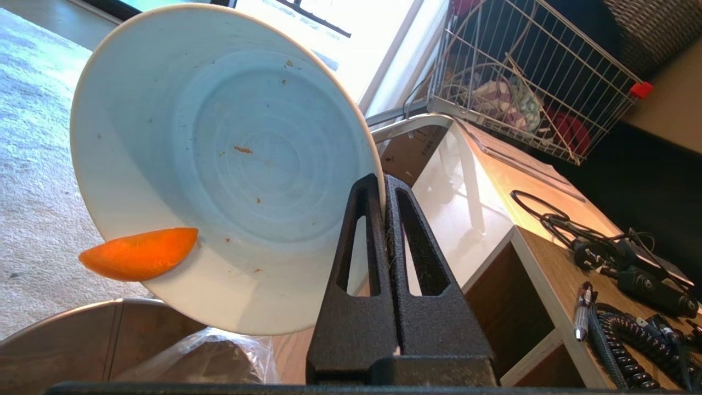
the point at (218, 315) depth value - 0.159 m.
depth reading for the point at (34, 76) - 1.011 m.
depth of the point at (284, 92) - 0.160 m.
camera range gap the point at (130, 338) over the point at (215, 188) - 0.105 m.
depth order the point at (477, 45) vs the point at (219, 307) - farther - The point at (477, 45).
